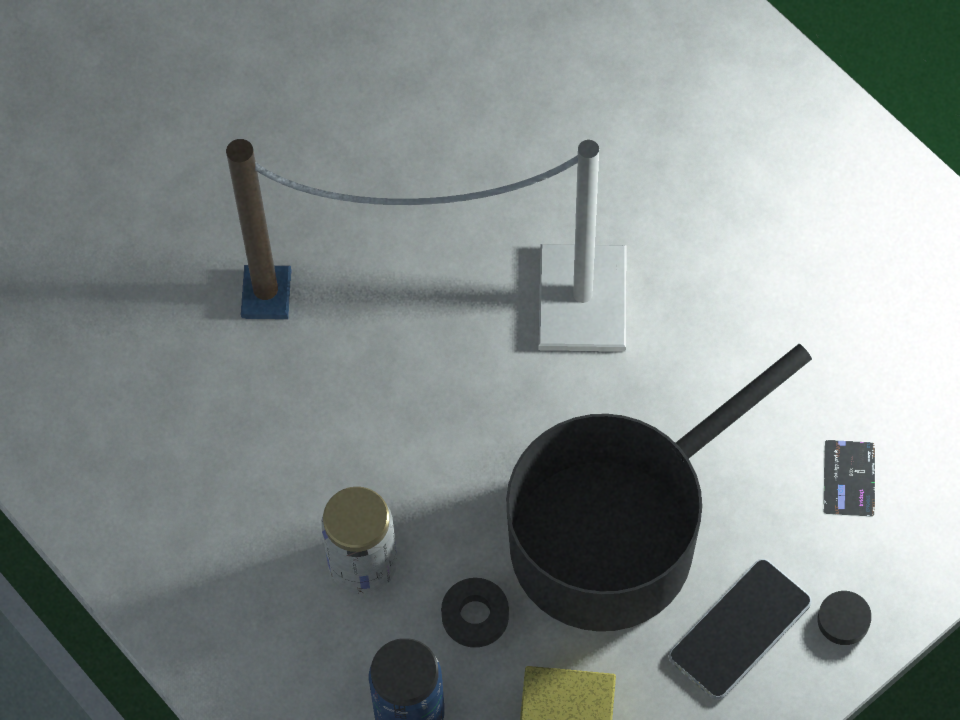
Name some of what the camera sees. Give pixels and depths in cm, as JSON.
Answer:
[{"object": "card", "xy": [849, 478], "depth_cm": 290.5}, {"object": "jar", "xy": [359, 540], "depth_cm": 274.4}]

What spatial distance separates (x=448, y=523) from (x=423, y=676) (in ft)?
0.838

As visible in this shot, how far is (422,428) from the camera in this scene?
2.939 metres

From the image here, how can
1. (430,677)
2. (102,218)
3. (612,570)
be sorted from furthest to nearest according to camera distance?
(102,218) → (612,570) → (430,677)

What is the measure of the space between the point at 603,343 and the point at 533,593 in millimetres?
306

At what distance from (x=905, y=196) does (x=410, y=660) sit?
81.7 cm

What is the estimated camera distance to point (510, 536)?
2789 mm

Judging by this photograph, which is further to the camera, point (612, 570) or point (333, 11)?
point (333, 11)

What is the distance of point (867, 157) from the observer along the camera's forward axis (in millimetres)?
3079

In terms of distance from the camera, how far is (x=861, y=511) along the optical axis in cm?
288.8

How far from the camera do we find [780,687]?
280.4 cm

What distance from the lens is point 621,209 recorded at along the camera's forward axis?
10.021 ft

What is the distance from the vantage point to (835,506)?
2.891 m

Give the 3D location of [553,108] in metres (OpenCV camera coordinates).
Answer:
(0.084, -0.288, 3.114)

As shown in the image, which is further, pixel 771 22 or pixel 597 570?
pixel 771 22

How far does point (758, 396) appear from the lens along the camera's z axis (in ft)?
9.211

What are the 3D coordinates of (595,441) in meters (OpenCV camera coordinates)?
(0.122, 0.086, 2.868)

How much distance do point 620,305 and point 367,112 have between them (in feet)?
1.258
